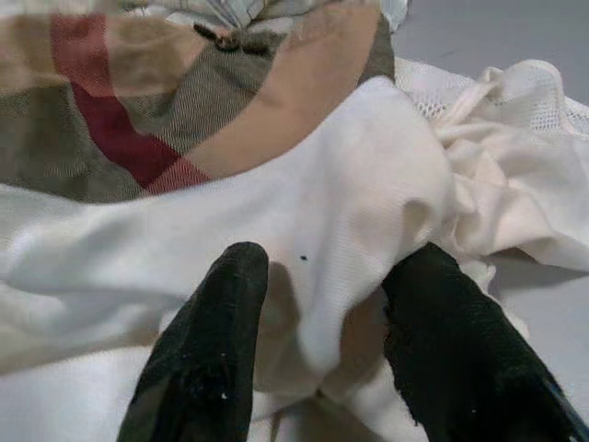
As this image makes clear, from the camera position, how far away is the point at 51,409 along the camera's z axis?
3.63 inches

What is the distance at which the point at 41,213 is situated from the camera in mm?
120

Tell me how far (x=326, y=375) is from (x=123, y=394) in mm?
53

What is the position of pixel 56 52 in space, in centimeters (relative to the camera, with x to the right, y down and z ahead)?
(-8.3, -5.8, 13.0)

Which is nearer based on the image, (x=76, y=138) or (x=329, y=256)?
(x=329, y=256)

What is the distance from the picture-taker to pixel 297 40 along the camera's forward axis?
0.540 feet

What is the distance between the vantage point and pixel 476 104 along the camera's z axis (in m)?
0.171

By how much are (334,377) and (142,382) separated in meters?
0.058

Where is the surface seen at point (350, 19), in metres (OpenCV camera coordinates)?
(0.024, -0.082, 0.151)

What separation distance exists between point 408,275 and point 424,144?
0.032 metres

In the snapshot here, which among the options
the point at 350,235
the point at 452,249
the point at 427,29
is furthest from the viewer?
the point at 427,29

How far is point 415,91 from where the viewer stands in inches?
6.64

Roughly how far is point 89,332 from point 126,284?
2.0 cm

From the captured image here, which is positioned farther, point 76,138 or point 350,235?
point 76,138

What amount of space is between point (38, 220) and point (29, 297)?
0.025m

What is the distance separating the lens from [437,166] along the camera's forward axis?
3.34 inches

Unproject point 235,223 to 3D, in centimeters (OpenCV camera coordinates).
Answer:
(-1.8, 0.2, 11.7)

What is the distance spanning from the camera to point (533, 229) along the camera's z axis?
13.2 cm

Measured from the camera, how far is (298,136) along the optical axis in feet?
0.433

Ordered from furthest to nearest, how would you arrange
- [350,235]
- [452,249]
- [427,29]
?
1. [427,29]
2. [452,249]
3. [350,235]

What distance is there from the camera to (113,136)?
0.129 meters

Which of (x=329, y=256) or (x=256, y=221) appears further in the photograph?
(x=256, y=221)

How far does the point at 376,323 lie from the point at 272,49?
0.431 feet
